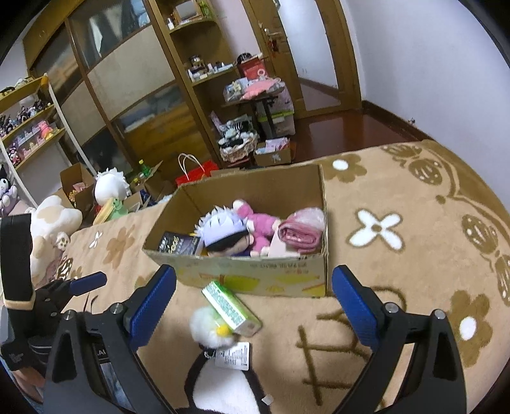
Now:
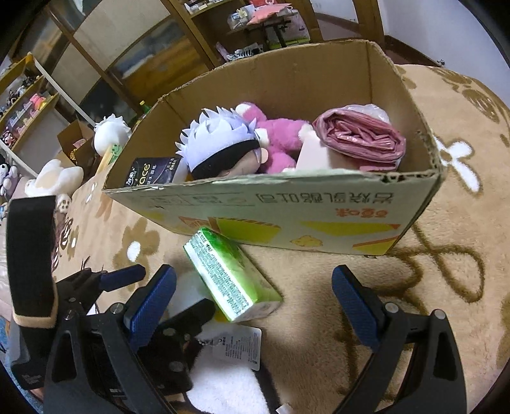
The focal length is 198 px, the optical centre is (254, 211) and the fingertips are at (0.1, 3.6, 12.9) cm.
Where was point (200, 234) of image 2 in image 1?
[212, 284]
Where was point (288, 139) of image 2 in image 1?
[266, 229]
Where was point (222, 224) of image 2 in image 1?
[226, 278]
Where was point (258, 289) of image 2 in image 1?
[248, 314]
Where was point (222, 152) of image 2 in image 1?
[227, 238]
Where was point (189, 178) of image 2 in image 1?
[204, 250]
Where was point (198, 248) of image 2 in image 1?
[212, 292]
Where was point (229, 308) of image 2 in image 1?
[232, 322]
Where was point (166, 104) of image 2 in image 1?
[185, 193]
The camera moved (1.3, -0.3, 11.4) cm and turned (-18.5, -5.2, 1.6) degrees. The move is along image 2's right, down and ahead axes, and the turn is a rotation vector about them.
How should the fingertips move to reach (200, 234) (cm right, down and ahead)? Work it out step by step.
In image 1: (212, 284)
Lens distortion: too large to triangulate
Estimated depth: about 14.8 cm
Right of the camera: about -4.2 cm
Down from the camera: about 1.8 cm
From the fingertips = (right, down, depth) - fingertips = (-4.2, 1.8, 14.8) - (0.1, 3.6, 12.9) = (-4.3, -1.8, 1.9) cm
If I closed now, would that point be between the fingertips? no
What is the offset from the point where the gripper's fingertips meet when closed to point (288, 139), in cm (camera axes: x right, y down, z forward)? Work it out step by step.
In image 1: (266, 229)
Lens distortion: too large to triangulate
Estimated depth: about 16.0 cm
Right of the camera: about 2.9 cm
Down from the camera: about -6.2 cm
From the fingertips = (right, down, depth) - fingertips = (2.9, -6.2, 16.0) - (0.1, 3.6, 12.9) = (2.8, -9.8, 3.1) cm
If I closed now, would that point be between the fingertips? no
